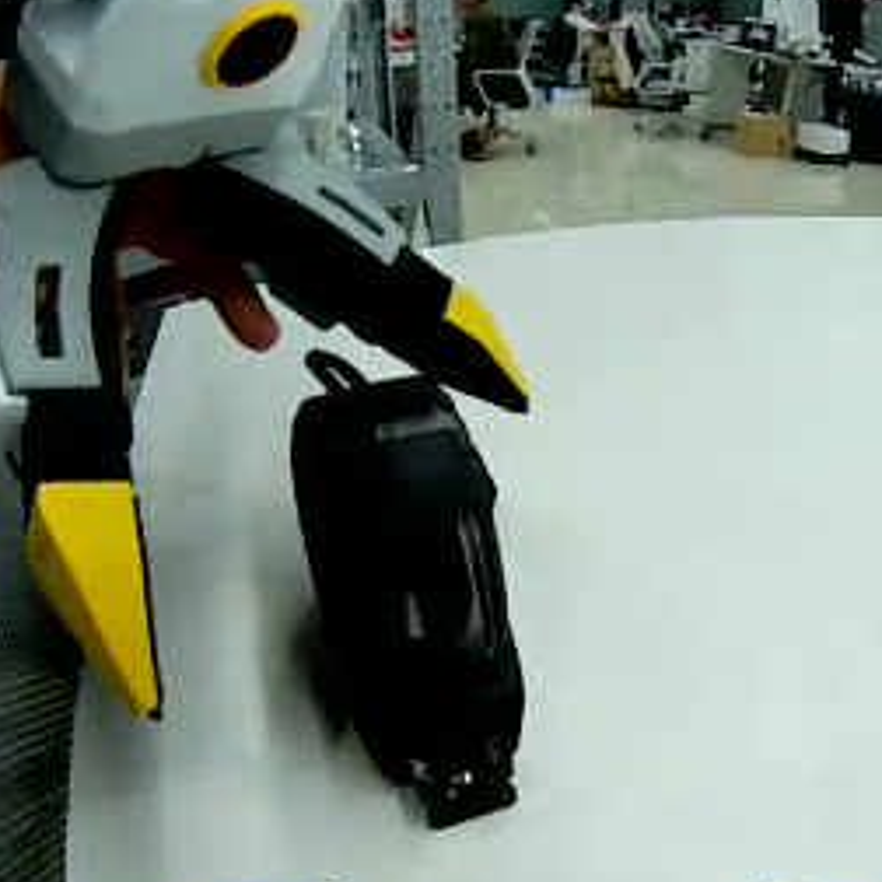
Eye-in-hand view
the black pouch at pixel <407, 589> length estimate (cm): 11.2
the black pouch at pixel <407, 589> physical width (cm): 4.8
